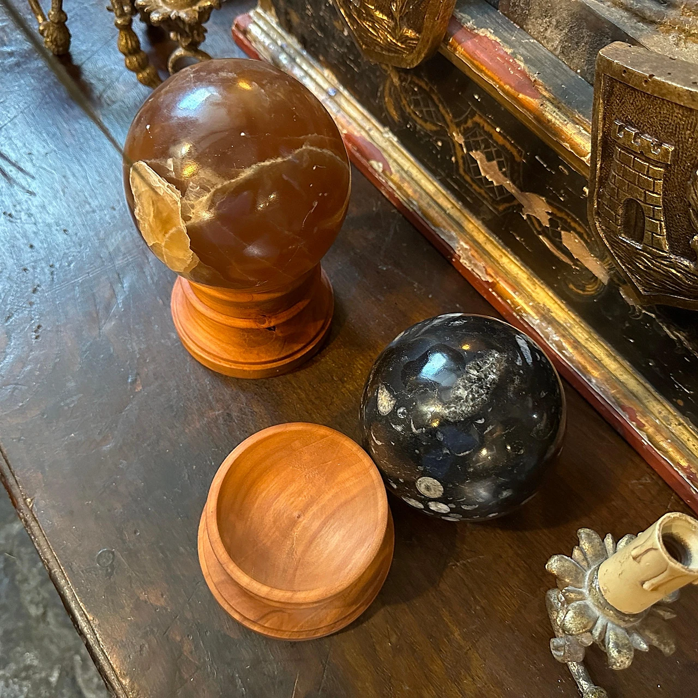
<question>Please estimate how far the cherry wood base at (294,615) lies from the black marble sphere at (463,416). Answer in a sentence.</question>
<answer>That's roughly 5.1 inches.</answer>
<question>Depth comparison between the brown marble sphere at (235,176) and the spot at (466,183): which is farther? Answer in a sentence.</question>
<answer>It would be the spot at (466,183).</answer>
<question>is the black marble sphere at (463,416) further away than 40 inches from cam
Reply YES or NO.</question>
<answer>NO</answer>
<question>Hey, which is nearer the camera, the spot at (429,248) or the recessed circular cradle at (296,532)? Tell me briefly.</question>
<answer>Should be the recessed circular cradle at (296,532).</answer>
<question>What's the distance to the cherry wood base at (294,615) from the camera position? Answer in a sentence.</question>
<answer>I'd say 18.8 inches.</answer>
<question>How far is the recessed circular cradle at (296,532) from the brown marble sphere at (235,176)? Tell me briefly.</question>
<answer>Around 7.0 inches, point to point.</answer>
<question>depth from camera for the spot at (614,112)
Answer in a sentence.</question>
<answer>It's 17.3 inches away.</answer>
